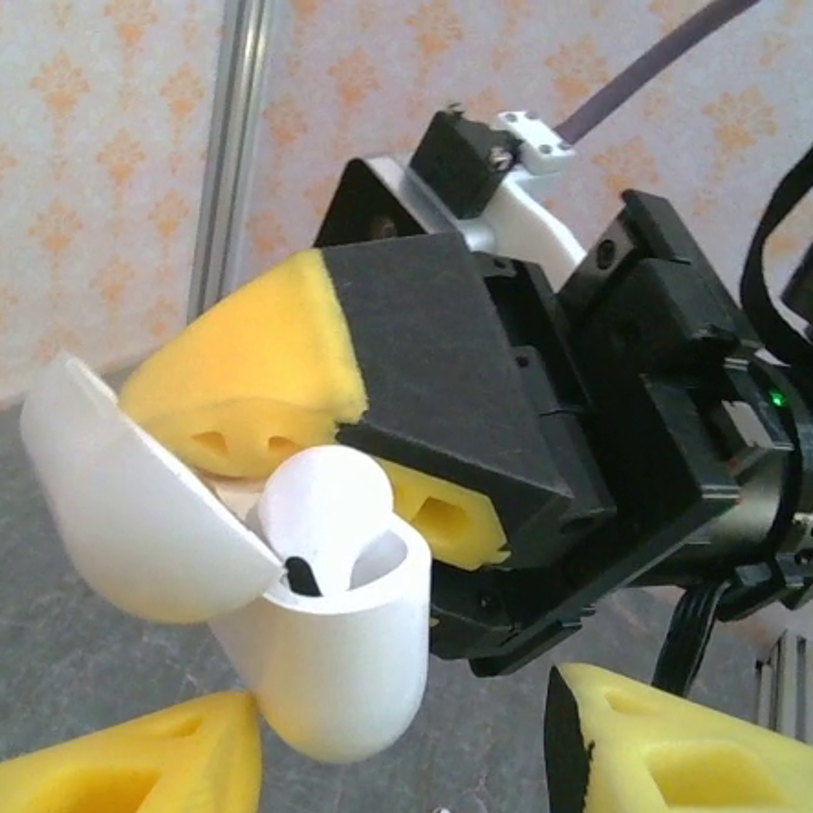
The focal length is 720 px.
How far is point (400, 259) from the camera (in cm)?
12.2
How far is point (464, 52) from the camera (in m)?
0.654
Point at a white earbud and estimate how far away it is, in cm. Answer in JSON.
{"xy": [323, 508], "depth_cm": 8.7}
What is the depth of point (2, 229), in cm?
61.6
